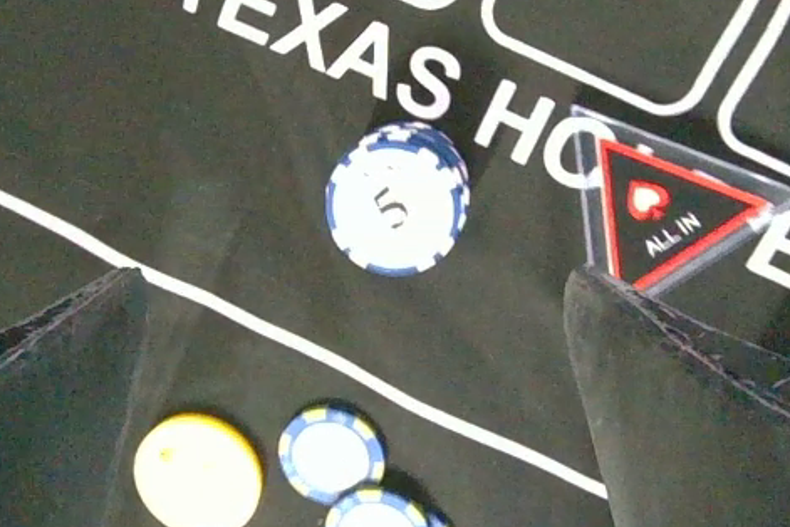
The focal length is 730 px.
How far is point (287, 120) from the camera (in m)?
0.24
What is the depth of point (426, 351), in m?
0.25
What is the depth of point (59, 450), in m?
0.11
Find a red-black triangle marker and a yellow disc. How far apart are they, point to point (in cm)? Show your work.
Red-black triangle marker: at (666, 215), depth ≈ 21.8 cm
Yellow disc: at (198, 474), depth ≈ 27.7 cm
Gap in the image plane ≈ 18.5 cm
Depth gap = 27.7 - 21.8 = 5.9 cm
Distance = √(gap in the image plane² + depth gap²) = √(18.5² + 5.9²) = 19.4 cm
